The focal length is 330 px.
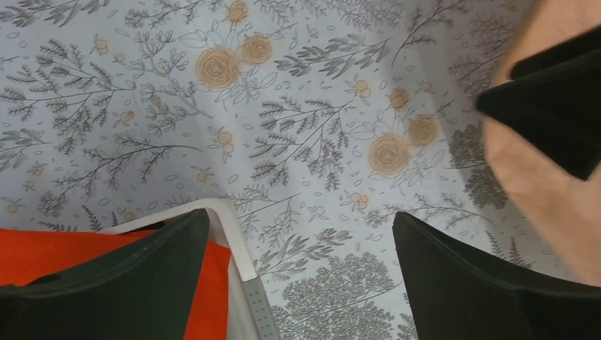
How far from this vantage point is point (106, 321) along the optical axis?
73 mm

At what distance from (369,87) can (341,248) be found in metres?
0.16

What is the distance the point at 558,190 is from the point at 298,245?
234mm

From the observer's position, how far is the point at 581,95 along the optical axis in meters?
0.16

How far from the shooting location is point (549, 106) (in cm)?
17.7

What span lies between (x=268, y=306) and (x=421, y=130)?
0.738ft

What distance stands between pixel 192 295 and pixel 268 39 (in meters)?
0.25

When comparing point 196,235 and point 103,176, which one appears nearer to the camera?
point 196,235

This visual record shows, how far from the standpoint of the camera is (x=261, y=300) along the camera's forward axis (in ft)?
1.00

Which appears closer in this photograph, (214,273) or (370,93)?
(214,273)

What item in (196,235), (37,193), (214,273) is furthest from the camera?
(37,193)

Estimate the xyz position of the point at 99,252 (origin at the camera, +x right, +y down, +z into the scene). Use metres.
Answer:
(-0.134, 0.055, 0.216)

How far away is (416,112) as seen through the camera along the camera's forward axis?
31.3 centimetres

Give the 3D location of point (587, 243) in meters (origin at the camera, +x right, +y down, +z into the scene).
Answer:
(0.232, 0.060, 0.255)

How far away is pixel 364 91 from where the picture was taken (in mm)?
311

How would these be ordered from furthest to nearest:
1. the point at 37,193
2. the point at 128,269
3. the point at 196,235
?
the point at 37,193, the point at 196,235, the point at 128,269

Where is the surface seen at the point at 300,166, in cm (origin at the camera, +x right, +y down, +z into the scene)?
(0.0, -0.3, 31.1)

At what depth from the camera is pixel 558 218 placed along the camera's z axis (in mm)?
263

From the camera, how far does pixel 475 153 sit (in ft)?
1.03

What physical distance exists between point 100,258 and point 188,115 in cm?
23.4

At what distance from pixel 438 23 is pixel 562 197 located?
0.19 metres

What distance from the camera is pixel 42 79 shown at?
0.989ft

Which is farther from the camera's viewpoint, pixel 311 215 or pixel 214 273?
pixel 311 215
